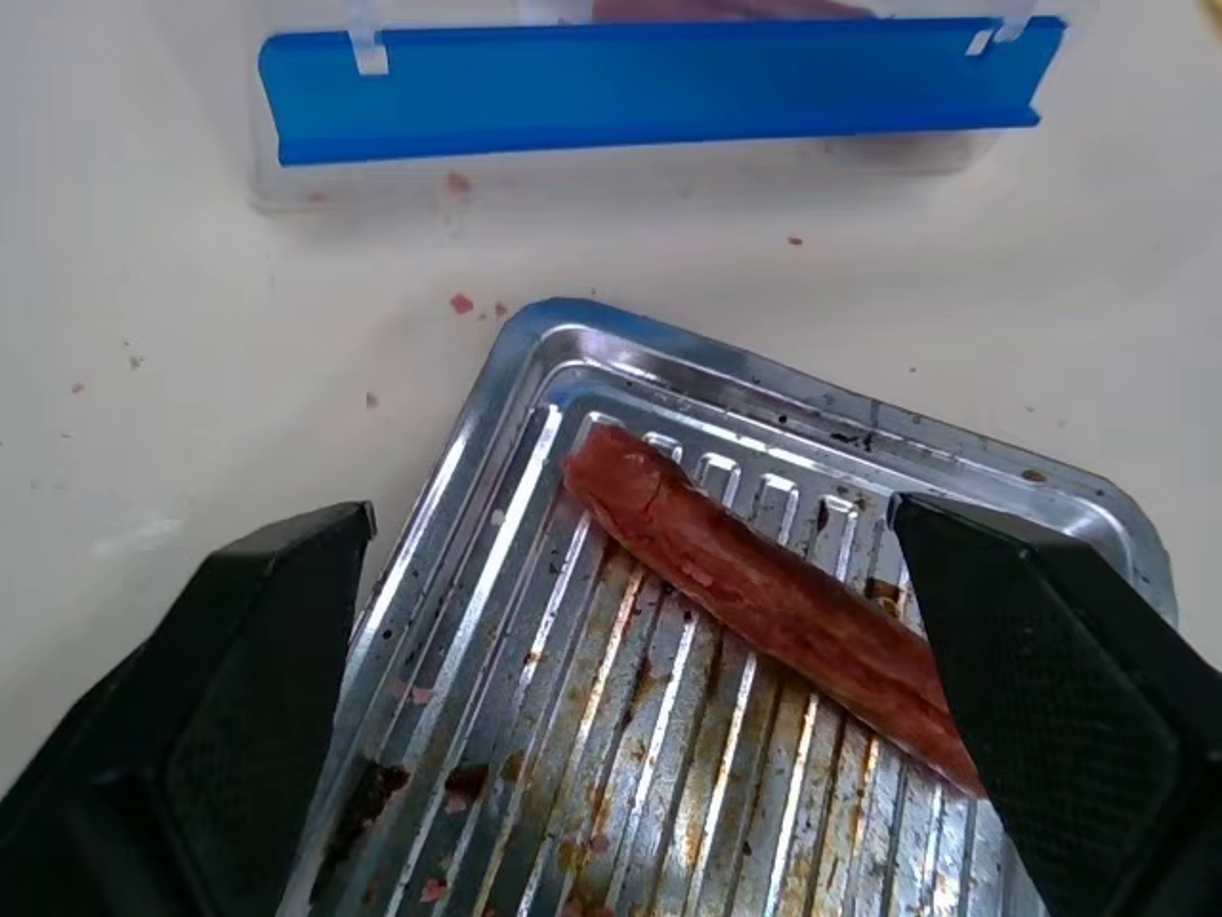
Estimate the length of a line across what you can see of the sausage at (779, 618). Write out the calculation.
Actual span ≈ 1.9 cm
Edges: (757, 650), (816, 568)
Apparent span = √((816 - 757)² + (650 - 568)²) = 101 px
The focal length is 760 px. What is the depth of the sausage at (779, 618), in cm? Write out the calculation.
Depth = focal length · actual span / apparent span = 760 · 1.9 / 101 = 14.3 cm
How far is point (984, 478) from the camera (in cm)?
15.9
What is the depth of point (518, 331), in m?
0.154
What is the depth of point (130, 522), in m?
0.144
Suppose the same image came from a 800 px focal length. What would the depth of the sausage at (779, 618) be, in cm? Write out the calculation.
Depth = focal length · actual span / apparent span = 800 · 1.9 / 101 = 15.0 cm
